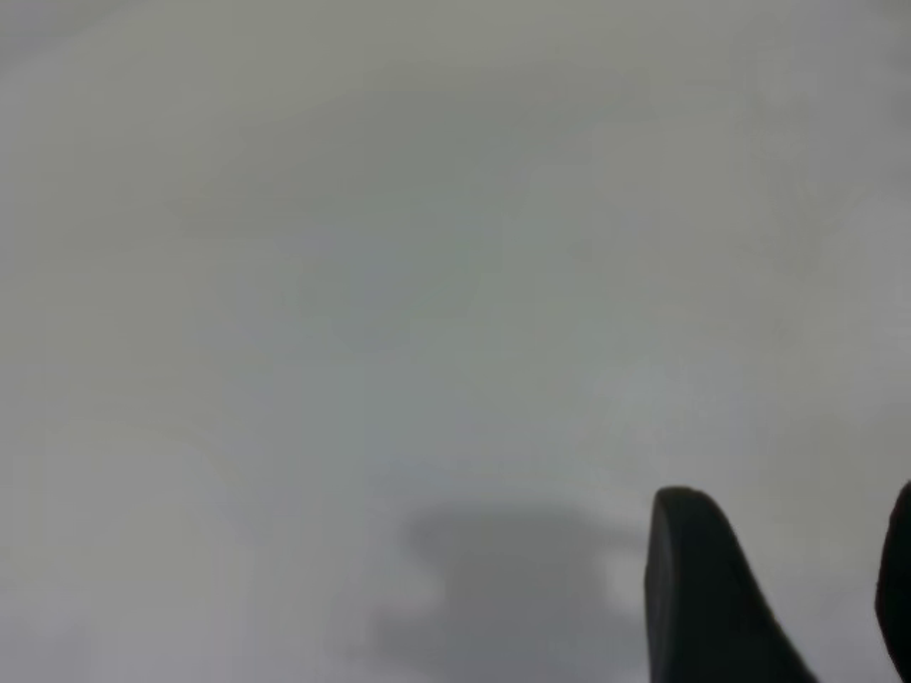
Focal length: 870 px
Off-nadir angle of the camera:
12°
